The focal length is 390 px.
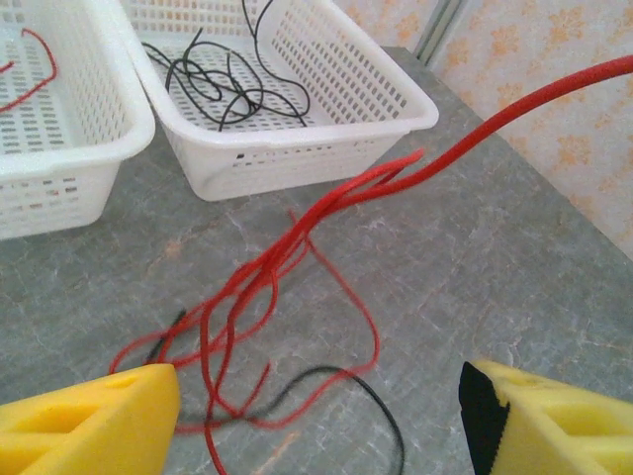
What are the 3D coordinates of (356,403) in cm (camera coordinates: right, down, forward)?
(3.3, 12.0, 28.2)

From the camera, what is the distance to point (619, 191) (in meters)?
0.571

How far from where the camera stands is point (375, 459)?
0.856 feet

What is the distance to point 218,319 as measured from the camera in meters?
0.289

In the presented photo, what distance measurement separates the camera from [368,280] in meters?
0.357

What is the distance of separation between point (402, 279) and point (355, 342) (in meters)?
0.089

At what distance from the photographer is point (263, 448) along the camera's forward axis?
0.245 m

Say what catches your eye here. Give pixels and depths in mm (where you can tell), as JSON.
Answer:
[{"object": "tangled cables", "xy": [252, 298]}, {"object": "desk", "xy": [475, 268], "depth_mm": 412}]

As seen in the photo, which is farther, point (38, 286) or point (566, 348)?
point (566, 348)

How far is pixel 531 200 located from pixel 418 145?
0.177 meters

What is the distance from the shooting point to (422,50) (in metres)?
0.766

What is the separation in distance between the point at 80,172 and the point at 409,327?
0.897ft

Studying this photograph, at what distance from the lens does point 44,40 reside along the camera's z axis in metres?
0.404

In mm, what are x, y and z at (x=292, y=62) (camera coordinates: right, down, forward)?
(-26, -235, 518)

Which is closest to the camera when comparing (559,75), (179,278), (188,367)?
(188,367)

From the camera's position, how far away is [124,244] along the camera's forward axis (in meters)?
0.302

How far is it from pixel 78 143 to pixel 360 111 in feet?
0.942

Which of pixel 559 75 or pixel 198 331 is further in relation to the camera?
pixel 559 75
